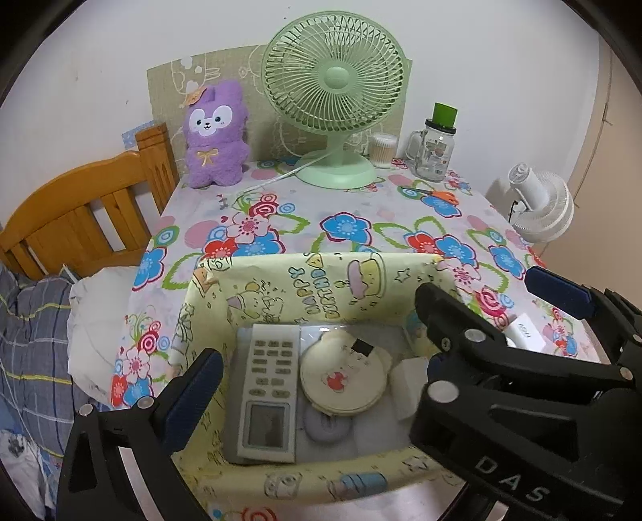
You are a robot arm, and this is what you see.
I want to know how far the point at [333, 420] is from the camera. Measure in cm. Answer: ~17.8 cm.
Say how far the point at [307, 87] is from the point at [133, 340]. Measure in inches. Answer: ~15.5 in.
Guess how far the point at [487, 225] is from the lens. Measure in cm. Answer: ~40.3 cm.
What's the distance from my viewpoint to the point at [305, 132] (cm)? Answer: ~49.6 cm.
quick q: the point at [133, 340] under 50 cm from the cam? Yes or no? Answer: Yes.
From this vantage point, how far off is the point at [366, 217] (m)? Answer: ~0.381 m.
